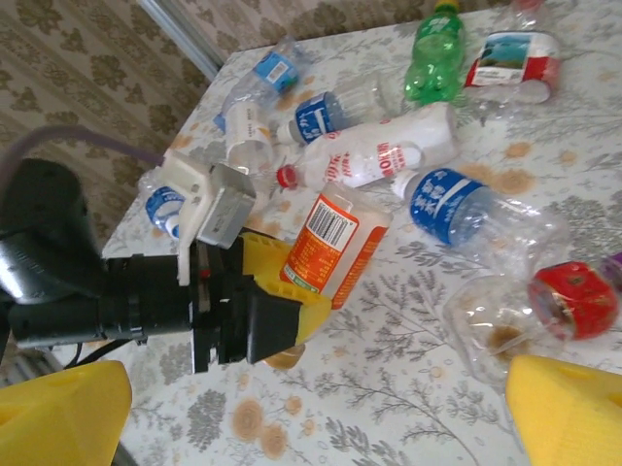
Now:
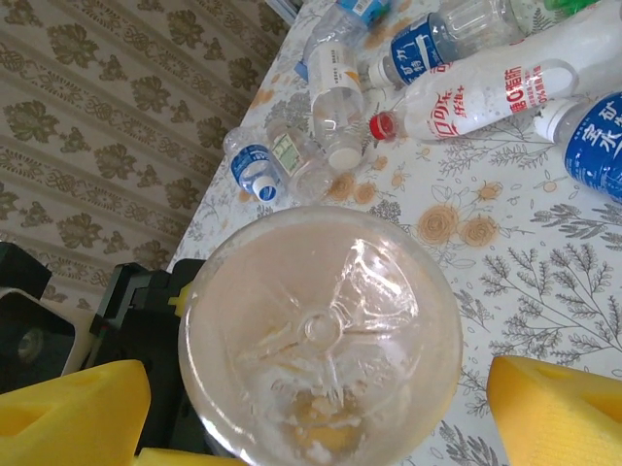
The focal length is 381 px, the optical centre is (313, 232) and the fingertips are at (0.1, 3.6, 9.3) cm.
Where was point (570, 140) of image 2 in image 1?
[411, 201]
